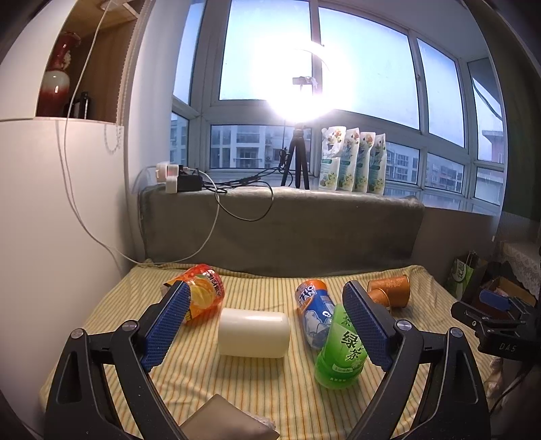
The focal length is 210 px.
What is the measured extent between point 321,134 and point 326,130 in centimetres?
59.2

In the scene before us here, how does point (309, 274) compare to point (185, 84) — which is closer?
point (309, 274)

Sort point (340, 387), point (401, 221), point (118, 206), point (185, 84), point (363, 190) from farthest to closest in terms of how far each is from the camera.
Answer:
point (185, 84)
point (363, 190)
point (401, 221)
point (118, 206)
point (340, 387)

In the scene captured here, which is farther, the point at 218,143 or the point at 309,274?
the point at 218,143

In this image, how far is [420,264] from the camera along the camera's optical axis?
1.893 ft

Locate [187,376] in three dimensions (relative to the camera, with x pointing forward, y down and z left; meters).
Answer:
(0.216, 0.209, 0.110)

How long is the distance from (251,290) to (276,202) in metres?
0.21

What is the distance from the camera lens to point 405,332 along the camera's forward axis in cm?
6.1

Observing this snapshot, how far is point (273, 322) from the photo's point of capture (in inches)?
10.34

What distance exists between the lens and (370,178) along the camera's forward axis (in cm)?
69.3

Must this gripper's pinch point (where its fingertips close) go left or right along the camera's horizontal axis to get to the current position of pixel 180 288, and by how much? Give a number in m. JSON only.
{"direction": "left", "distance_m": 0.043}

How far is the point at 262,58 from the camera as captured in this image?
1.03 meters

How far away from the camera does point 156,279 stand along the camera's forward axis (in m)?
0.44

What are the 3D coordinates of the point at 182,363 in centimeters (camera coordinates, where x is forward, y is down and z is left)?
(23.7, 20.1, 12.3)

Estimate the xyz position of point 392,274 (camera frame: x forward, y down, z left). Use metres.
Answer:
(0.469, 0.130, -0.332)

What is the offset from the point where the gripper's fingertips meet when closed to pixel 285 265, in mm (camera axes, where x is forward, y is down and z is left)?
(411, 72, -49)

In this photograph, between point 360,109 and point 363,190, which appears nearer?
point 363,190

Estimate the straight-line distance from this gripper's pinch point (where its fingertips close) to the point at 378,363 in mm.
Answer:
85

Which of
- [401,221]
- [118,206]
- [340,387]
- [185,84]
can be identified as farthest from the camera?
[185,84]

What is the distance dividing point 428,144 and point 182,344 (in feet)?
6.08

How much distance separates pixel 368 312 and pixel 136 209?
59.9cm

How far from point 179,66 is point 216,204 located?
92.4 cm

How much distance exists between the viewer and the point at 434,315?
0.31 metres

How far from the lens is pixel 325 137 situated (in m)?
0.69

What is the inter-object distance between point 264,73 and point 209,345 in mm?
1392

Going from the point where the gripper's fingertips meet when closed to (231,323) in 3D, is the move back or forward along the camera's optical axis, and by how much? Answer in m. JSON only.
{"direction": "forward", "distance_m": 0.123}

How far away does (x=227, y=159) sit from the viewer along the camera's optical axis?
1.25 metres
